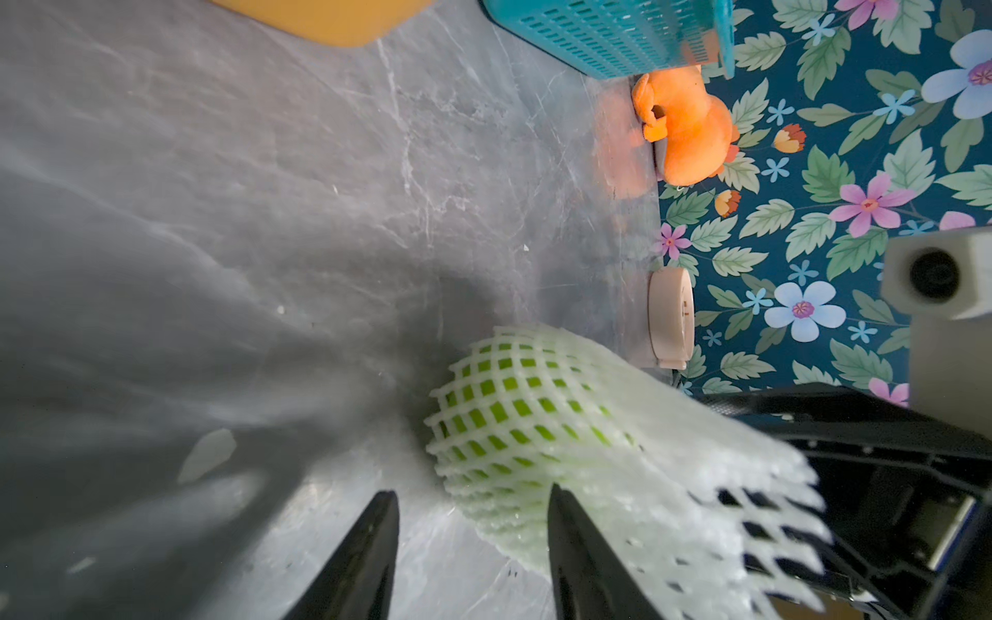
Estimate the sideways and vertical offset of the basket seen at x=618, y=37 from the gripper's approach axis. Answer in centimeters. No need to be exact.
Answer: To line the gripper up with the basket seen at x=618, y=37 in its own frame, it should move 9 centimeters to the right and 13 centimeters up.
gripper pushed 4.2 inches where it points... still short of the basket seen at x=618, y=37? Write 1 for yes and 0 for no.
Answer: 1
